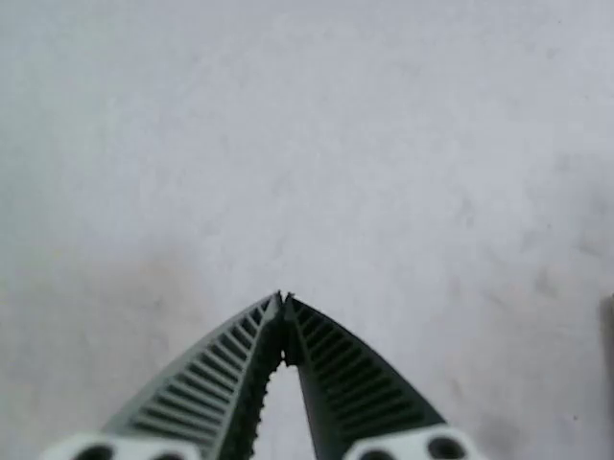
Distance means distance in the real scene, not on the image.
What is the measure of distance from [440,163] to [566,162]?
0.060 metres

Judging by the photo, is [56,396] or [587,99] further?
[587,99]

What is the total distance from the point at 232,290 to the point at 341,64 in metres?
0.116

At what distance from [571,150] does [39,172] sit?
0.234 metres

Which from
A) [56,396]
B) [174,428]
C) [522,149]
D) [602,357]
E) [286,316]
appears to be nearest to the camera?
[174,428]

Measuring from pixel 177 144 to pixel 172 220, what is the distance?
0.034 metres

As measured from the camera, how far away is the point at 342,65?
0.205m

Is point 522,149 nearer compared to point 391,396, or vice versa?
point 391,396

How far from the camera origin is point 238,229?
0.179 meters

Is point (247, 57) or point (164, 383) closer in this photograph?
point (164, 383)

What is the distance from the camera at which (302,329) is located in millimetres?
107

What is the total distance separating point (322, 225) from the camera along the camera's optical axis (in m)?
0.183

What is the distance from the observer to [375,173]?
0.628 ft

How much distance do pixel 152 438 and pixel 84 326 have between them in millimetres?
103

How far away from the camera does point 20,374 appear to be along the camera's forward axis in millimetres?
158

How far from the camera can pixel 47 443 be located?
0.153 meters

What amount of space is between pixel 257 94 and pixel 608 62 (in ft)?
0.586

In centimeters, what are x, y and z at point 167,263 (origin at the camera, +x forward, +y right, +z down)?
(17.3, -5.1, 1.5)

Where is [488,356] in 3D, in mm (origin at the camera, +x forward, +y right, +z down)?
(176, 77, 53)

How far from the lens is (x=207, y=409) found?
0.083 metres

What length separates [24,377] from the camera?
158mm

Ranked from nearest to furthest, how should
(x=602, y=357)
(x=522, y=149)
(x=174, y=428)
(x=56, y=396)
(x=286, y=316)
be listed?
(x=174, y=428) → (x=286, y=316) → (x=56, y=396) → (x=602, y=357) → (x=522, y=149)

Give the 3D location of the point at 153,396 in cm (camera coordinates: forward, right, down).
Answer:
(8.5, -2.8, 3.3)
